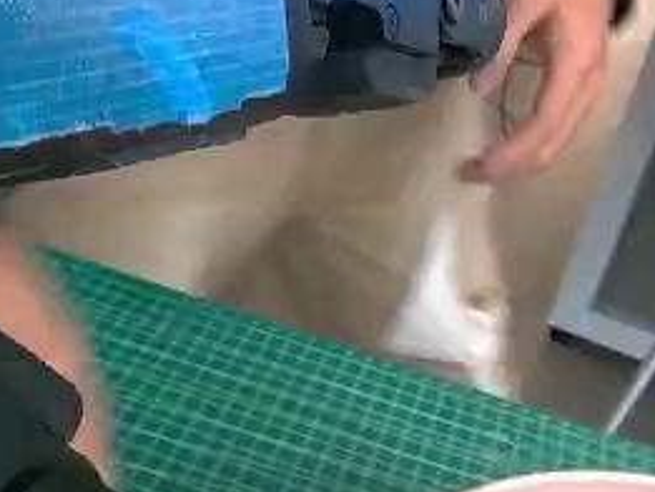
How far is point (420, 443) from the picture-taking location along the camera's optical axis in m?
0.43

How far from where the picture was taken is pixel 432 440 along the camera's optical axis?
0.44 m

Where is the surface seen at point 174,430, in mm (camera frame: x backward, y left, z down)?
(-415, 65, 79)

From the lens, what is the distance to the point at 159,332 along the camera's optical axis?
466mm

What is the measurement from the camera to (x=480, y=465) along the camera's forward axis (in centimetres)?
42.9

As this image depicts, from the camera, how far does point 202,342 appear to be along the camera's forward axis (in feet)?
1.53

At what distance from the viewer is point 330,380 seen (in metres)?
0.46

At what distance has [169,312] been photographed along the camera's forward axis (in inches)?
18.92

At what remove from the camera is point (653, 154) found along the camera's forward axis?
144.6 cm

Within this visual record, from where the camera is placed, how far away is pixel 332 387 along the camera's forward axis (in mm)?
456
